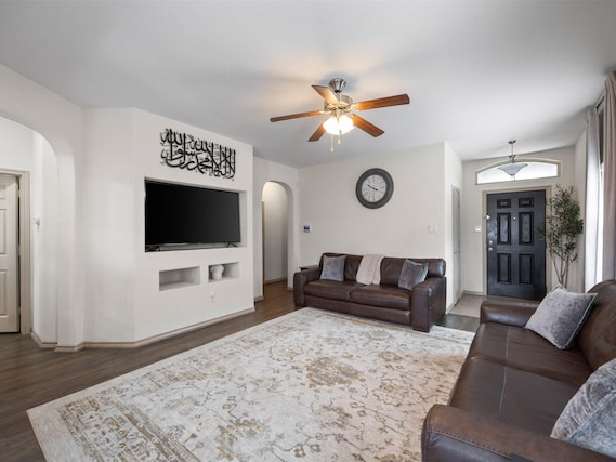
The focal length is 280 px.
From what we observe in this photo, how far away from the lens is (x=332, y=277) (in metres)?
4.72

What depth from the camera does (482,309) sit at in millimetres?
2573

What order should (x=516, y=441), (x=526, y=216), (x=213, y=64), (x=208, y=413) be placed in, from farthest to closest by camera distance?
(x=526, y=216)
(x=213, y=64)
(x=208, y=413)
(x=516, y=441)

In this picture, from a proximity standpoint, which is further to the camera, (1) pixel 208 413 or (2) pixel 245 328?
(2) pixel 245 328

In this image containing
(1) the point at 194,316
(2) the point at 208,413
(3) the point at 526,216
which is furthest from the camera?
(3) the point at 526,216

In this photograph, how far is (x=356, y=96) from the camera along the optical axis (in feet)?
9.25

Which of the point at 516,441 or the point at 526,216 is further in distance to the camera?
the point at 526,216

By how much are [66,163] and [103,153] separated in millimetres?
369

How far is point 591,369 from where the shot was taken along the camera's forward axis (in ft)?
5.42

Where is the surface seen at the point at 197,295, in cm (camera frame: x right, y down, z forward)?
(-146, 86, 369)

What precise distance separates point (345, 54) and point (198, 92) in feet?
4.93

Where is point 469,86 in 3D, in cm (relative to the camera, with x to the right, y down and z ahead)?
(152, -136, 263)

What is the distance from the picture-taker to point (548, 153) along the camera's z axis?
4.90 meters

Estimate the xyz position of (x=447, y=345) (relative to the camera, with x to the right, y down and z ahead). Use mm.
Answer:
(1527, 1257, 3055)

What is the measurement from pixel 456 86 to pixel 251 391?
10.6 ft

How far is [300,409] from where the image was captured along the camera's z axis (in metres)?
1.96

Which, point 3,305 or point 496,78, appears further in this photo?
point 3,305

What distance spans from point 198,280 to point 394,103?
10.3 feet

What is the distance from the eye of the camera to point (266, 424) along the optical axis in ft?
5.96

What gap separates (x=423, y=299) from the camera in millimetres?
3453

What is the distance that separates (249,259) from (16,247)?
2890 millimetres

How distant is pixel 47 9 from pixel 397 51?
2.33 meters

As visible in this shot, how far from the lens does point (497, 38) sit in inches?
78.4
